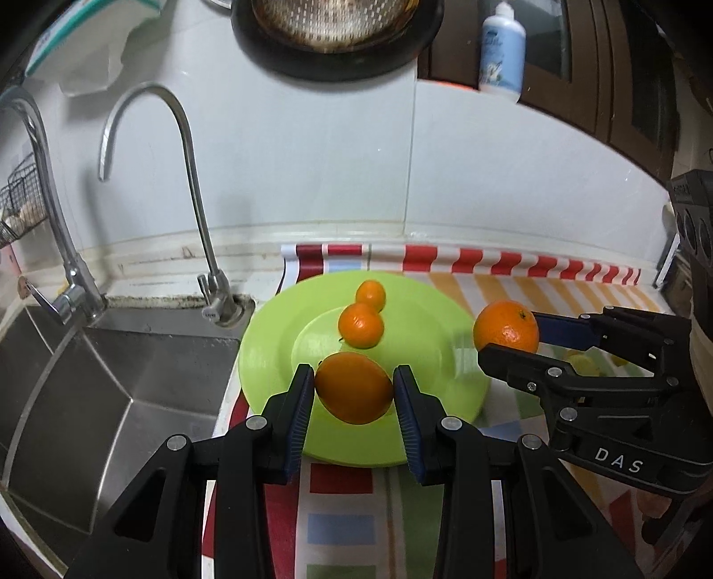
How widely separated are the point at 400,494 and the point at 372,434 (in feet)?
0.155

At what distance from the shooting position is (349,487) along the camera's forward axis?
15.1 cm

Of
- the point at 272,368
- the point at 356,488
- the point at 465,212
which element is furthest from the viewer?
the point at 465,212

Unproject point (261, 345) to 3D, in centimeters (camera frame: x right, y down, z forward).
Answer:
(-8.1, 3.7, 23.0)

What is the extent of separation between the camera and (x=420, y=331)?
0.866 ft

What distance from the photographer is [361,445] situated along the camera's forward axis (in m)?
0.165

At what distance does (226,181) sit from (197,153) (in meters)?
0.058

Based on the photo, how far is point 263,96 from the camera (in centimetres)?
23.2

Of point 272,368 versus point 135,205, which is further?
point 135,205

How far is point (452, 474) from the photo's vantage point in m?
0.058

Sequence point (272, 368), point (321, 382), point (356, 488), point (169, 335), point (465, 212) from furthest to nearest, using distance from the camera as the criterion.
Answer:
point (465, 212) → point (169, 335) → point (272, 368) → point (356, 488) → point (321, 382)

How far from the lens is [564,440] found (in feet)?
0.210

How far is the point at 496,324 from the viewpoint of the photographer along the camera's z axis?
13.4 cm

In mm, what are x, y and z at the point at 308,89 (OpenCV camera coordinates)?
(-50, -235, 232)

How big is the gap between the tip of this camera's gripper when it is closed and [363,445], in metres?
0.070

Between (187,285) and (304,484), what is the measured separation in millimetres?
308

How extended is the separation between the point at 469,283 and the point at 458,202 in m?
0.108

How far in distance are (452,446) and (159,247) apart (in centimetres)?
43.8

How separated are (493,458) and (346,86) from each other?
33.3 cm

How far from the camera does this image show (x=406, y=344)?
25.0 centimetres

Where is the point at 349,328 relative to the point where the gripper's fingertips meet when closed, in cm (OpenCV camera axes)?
(-0.3, -1.3, 9.9)

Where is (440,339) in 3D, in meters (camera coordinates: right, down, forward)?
(0.084, 0.035, 0.252)

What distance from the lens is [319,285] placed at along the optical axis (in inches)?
11.68

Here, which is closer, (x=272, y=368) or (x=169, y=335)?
(x=272, y=368)

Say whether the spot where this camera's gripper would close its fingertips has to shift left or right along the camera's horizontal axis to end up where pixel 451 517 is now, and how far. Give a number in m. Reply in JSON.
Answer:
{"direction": "right", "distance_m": 0.021}

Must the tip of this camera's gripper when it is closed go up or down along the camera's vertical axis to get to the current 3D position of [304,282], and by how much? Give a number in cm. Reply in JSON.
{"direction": "up", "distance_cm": 5.7}

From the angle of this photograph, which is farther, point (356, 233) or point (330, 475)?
point (356, 233)
